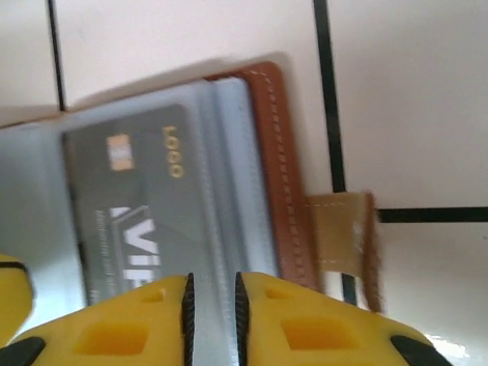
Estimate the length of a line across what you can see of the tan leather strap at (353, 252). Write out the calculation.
Real size ≈ 1.7 cm
Endpoints: (316, 254), (379, 251)
Apparent size = sqrt((379 - 316)^2 + (254 - 251)^2) = 63 px
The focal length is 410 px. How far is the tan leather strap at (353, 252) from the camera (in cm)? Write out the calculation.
Distance = focal length * real size / apparent size = 410 * 1.7 / 63 = 11.1 cm
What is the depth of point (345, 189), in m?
0.12
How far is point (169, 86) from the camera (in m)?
0.14
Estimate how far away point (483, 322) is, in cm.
10.3
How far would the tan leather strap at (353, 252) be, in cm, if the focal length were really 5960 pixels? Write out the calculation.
Distance = focal length * real size / apparent size = 5960 * 1.7 / 63 = 160.8 cm
